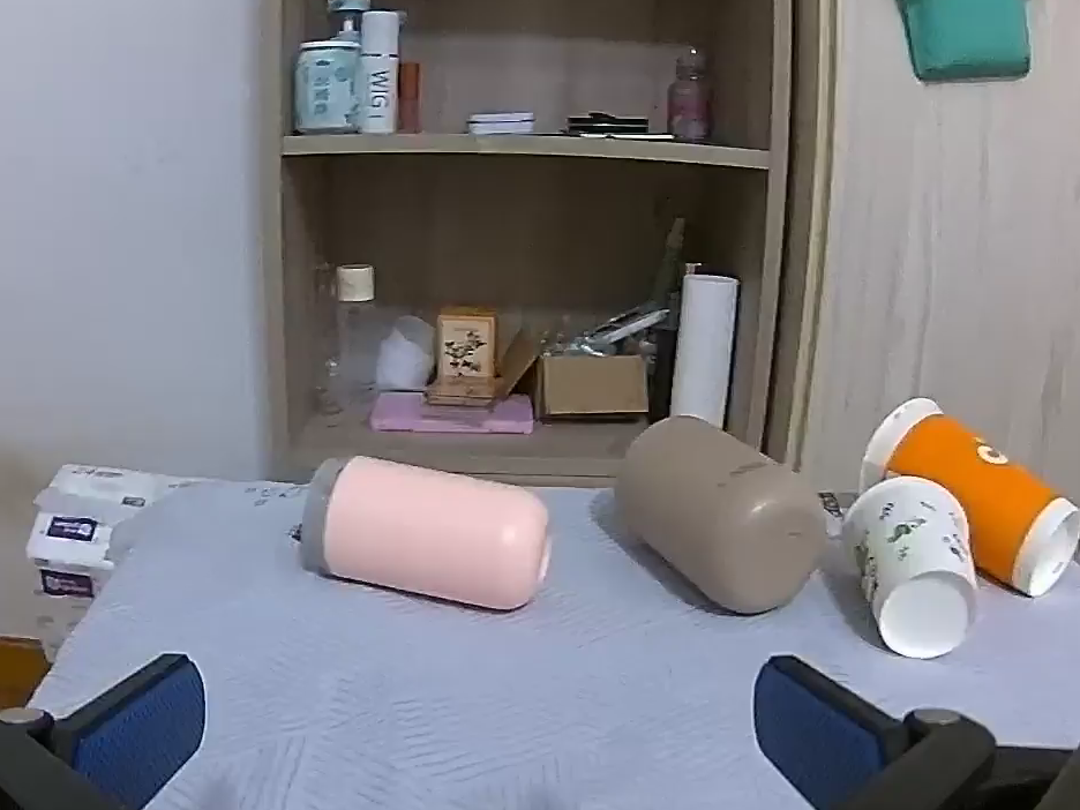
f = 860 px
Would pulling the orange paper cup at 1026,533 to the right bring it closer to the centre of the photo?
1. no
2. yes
1

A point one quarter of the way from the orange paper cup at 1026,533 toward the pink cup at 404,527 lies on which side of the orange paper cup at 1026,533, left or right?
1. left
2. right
1

